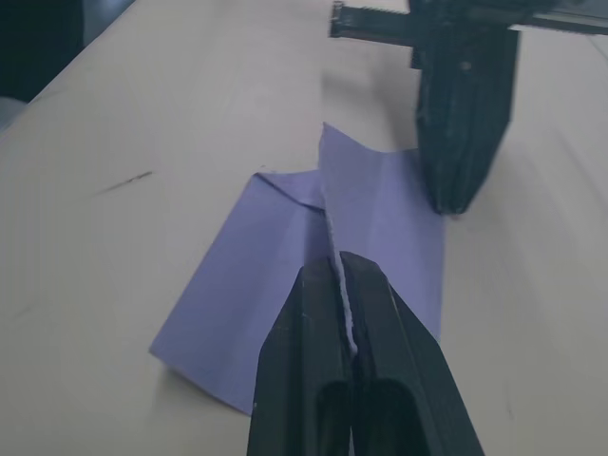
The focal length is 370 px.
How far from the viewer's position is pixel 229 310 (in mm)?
108

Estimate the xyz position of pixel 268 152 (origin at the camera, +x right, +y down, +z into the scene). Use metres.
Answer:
(-0.015, -0.030, 0.155)

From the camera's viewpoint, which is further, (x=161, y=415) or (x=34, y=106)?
(x=34, y=106)

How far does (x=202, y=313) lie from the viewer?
0.11 meters

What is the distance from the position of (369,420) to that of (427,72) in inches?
5.20

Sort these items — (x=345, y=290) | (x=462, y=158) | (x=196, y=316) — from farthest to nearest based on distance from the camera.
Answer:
(x=462, y=158), (x=196, y=316), (x=345, y=290)

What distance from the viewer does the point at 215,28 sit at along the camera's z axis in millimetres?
200

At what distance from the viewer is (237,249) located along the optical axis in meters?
0.12

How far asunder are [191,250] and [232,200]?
2.5 cm

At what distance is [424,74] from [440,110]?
0.02 metres

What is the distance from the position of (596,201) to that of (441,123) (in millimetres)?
127

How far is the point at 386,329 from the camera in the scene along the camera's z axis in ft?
0.21

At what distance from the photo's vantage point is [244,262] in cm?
12.0

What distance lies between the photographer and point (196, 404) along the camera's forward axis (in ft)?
0.31

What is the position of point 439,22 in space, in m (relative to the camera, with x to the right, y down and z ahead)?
(0.053, -0.078, 0.143)

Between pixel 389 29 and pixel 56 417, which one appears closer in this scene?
pixel 56 417

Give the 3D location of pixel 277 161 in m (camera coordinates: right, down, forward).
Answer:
(-0.011, -0.026, 0.152)

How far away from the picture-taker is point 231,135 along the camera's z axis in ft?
0.51

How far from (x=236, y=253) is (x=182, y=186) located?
3.3 cm

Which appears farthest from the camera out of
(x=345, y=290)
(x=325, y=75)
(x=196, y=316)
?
(x=325, y=75)

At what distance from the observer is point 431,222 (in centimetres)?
15.1

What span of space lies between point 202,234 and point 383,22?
0.12 m
